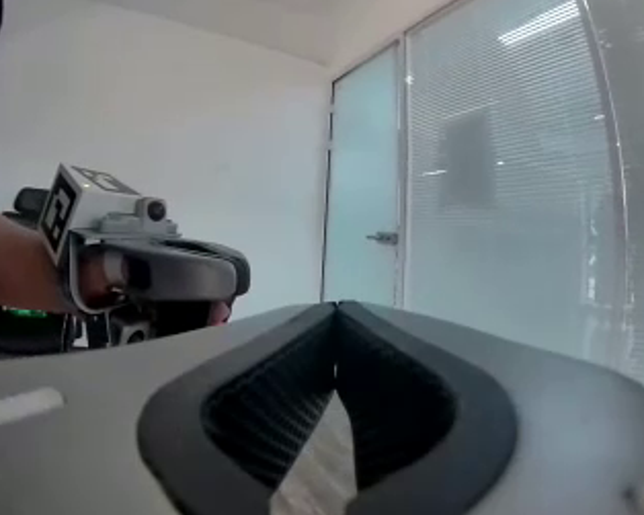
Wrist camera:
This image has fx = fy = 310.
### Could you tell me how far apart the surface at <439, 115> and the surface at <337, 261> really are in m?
1.25

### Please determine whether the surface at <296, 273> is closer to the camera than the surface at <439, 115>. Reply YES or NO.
NO

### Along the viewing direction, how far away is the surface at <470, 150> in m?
1.28

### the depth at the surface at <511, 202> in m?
1.14

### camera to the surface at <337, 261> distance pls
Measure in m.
2.28

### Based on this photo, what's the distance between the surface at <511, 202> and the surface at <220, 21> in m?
2.37

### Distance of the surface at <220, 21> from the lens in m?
1.88

